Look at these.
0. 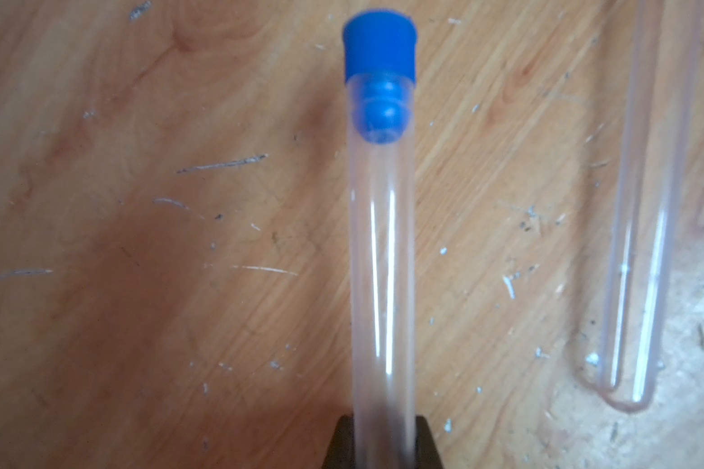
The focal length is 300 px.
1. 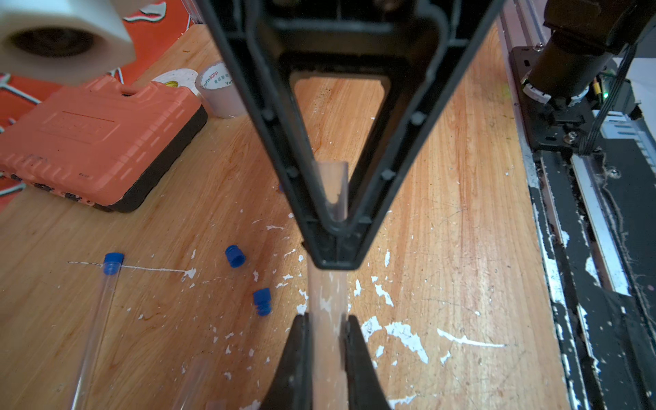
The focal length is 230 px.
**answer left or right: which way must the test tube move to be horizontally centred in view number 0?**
left

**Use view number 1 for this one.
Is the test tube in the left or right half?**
left

